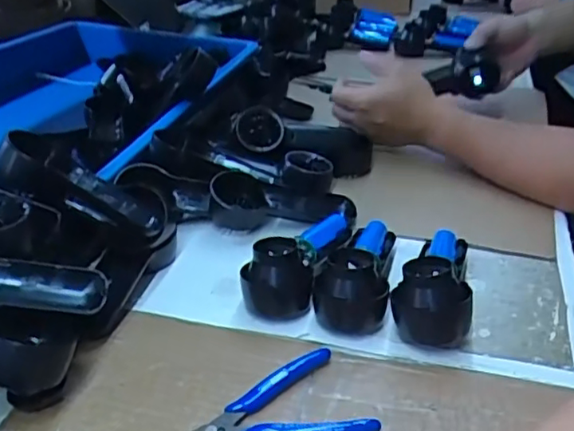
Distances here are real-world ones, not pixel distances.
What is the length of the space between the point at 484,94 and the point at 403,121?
0.23m

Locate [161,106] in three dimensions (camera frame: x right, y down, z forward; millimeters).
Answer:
(-170, -147, 794)

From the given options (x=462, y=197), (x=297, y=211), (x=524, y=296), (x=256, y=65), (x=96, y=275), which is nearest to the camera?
(x=96, y=275)

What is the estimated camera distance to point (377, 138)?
2.465ft

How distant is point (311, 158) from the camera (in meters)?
0.67

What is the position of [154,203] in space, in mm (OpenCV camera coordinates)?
(-122, -11, 539)

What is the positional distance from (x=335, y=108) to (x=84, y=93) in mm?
445

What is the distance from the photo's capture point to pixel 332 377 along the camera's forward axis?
17.06 inches

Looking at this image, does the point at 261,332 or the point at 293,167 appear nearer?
the point at 261,332

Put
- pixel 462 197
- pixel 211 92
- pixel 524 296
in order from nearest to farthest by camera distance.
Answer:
pixel 524 296, pixel 462 197, pixel 211 92

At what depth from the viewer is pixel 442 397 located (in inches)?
16.42

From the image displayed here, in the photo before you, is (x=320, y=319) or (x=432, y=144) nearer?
(x=320, y=319)

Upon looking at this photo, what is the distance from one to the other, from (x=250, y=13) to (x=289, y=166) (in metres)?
0.71

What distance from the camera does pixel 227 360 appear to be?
449 millimetres

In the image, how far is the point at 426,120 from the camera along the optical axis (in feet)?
2.34

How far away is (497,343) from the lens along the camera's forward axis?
18.49 inches

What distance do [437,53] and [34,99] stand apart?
0.70 metres

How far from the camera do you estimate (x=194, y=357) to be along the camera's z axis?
45.1 centimetres

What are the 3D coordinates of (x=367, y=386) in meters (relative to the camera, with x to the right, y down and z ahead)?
(0.058, 0.123, 0.427)

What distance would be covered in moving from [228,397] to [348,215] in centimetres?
26.2

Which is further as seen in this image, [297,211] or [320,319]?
[297,211]

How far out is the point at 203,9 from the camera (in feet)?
5.01

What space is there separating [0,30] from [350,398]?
93.3cm
